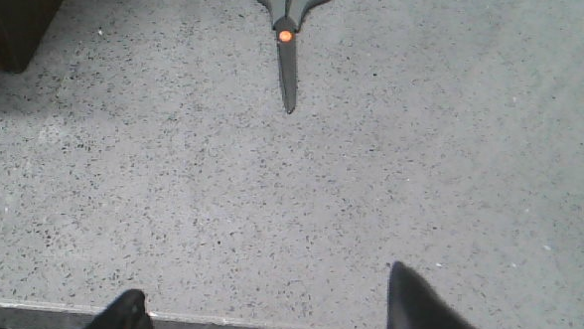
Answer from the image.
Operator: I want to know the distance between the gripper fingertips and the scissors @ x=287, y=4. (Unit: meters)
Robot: about 0.368m
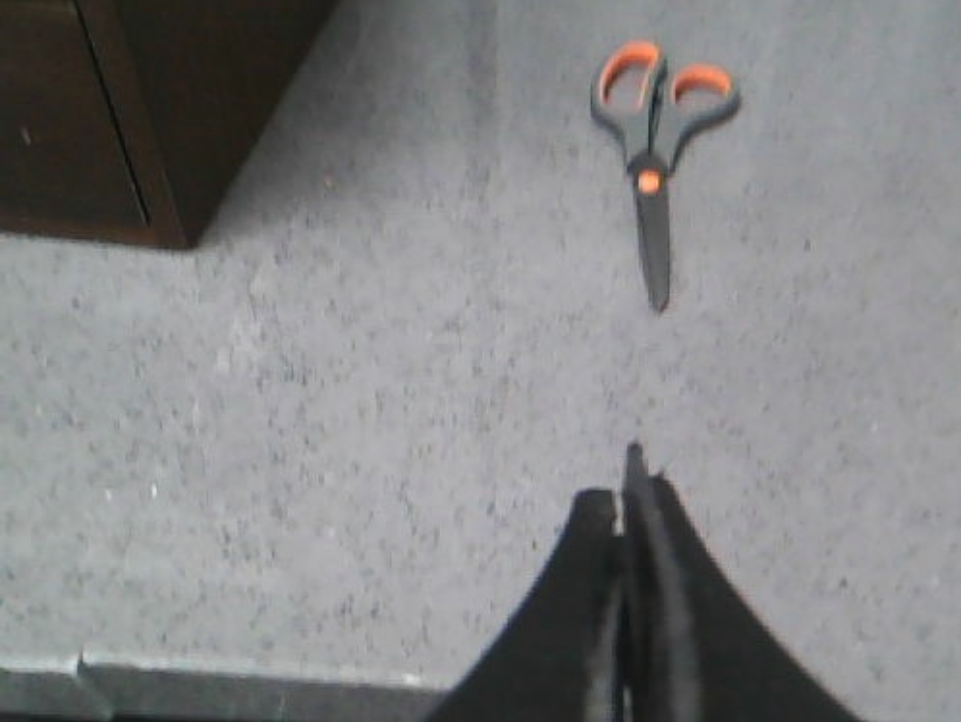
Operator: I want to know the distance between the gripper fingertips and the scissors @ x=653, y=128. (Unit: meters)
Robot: about 0.381m
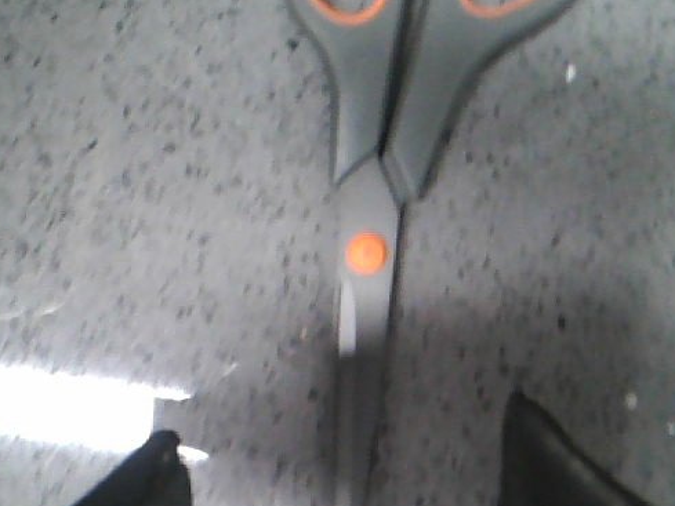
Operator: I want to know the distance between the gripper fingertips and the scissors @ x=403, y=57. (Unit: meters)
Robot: about 0.108m
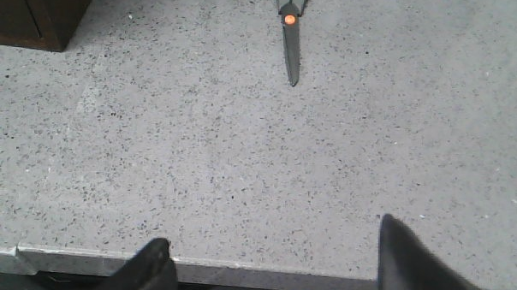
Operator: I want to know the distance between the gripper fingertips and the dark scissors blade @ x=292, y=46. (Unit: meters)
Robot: about 0.297m
